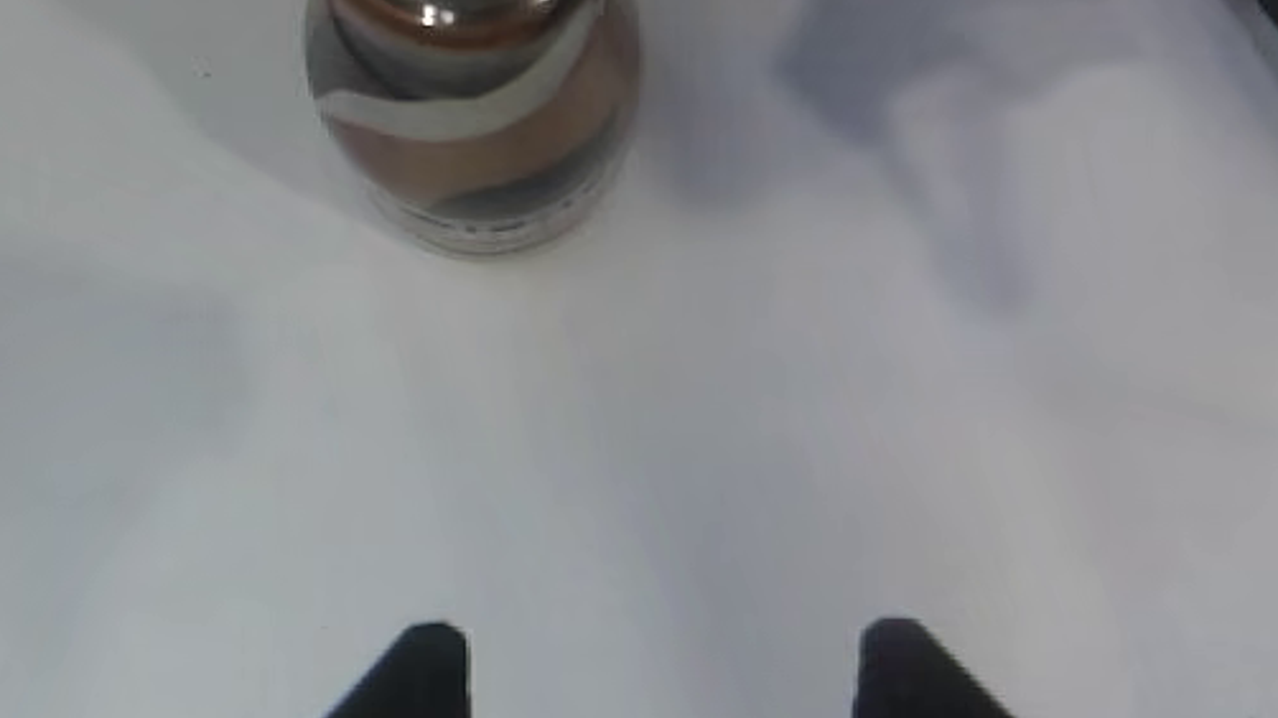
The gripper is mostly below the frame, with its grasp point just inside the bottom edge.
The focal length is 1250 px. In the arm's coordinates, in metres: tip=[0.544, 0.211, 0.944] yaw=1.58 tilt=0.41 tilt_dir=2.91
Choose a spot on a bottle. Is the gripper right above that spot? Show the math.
Bottle: at (472, 34)
Spot straight below the gripper: (577, 540)
Offset right in the picture ≈ -0.020 m
Offset up in the picture ≈ 0.075 m
Picture right, in the arm's axes = (cos(yaw), sin(yaw)) = (cos(1.58), sin(1.58)) = (-0.009, 1.000)
Picture up, in the arm's axes = (-sin(yaw), cos(yaw)) = (-1.000, -0.009)
Move = offset right × picture right + offset up × picture up = -0.020 × (-0.009, 1.000) + 0.075 × (-1.000, -0.009) = (-0.075, -0.021) m
New position = tip + move = (0.544, 0.211) + (-0.075, -0.021) = (0.469, 0.190) m
Length of the move = √((-0.075)² + (-0.021)²) = 0.078 m
Lined up (within 0.02 m)? 0.078 ≥ 0.02, so no
